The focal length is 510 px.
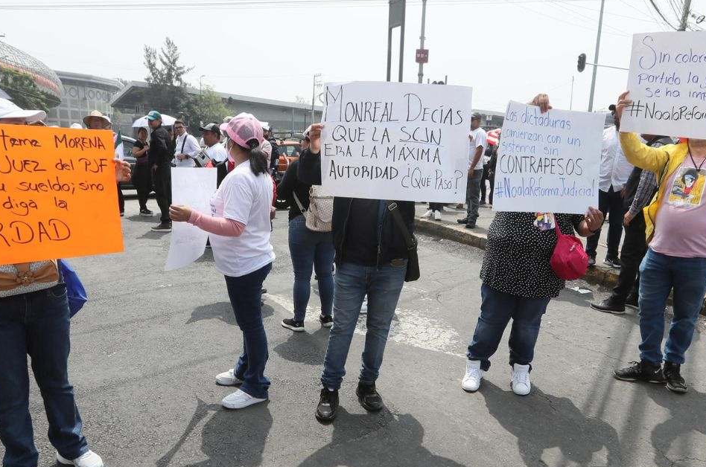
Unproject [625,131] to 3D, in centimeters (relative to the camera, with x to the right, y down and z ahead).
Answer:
(177, -66, 334)

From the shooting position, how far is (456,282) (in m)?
6.27

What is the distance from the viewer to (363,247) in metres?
3.04

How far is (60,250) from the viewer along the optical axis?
2.33 m

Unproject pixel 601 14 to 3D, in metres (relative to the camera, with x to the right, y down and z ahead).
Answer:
(15.65, -13.77, 32.63)

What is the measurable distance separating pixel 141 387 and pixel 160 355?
0.53 meters

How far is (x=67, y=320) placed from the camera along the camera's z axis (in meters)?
2.55

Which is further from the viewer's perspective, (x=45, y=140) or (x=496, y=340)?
(x=496, y=340)

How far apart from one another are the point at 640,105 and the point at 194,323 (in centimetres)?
394

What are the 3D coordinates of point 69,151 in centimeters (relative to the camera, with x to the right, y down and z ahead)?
(-128, -37, 238)

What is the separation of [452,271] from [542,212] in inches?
141

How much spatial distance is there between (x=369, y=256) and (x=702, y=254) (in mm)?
2282

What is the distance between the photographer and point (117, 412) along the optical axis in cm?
317

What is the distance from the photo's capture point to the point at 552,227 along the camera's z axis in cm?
339

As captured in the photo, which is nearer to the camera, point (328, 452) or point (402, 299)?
point (328, 452)

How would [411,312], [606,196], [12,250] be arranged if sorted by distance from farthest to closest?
[606,196], [411,312], [12,250]

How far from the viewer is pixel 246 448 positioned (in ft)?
9.27

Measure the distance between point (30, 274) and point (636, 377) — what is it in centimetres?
393

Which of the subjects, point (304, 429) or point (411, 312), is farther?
point (411, 312)

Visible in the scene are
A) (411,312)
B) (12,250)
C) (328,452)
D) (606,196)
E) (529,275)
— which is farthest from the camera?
(606,196)

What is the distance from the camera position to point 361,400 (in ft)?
10.9

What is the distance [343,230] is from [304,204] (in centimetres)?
130

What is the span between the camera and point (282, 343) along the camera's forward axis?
431 cm
